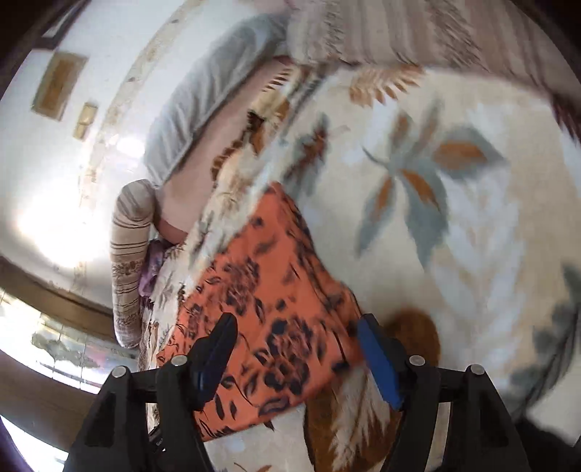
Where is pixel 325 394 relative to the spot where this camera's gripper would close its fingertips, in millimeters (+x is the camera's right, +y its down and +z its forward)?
(24, 77, 26)

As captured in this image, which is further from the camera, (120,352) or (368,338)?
(120,352)

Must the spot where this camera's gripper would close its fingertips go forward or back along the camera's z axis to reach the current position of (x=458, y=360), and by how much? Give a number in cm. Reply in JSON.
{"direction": "back", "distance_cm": 3.0}

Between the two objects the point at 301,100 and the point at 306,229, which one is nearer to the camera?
the point at 306,229

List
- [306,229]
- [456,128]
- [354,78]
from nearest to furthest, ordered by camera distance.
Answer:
1. [456,128]
2. [306,229]
3. [354,78]

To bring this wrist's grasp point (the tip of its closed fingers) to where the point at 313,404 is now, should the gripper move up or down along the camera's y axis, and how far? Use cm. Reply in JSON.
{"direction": "down", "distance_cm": 8.9}

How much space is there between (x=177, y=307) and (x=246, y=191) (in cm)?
35.2

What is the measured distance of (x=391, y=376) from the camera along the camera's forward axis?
0.07m

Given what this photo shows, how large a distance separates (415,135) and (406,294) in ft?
0.52

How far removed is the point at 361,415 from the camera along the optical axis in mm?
128

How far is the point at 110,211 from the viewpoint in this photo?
79.5cm

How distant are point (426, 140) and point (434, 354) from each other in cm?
18.6

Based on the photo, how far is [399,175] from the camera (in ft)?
0.60

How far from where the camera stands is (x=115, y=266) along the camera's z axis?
1.819 ft

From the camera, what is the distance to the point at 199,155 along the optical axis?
55.9 cm

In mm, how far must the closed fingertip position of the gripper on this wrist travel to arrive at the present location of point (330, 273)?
85

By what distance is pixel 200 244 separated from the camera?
21.54 inches

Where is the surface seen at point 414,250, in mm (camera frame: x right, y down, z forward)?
(90, -4, 150)

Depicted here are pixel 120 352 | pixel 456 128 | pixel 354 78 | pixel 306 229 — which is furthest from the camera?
pixel 120 352

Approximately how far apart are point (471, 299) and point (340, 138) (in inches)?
10.03

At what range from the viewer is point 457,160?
0.14m

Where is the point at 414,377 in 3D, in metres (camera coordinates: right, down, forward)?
(0.043, 0.044, 0.064)

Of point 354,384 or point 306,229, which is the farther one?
point 306,229

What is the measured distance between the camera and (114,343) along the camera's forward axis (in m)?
0.95

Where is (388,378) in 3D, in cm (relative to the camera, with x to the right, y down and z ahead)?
(3.6, 4.7, 7.1)

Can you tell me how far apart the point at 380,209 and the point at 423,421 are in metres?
0.17

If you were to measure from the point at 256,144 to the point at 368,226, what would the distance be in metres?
0.41
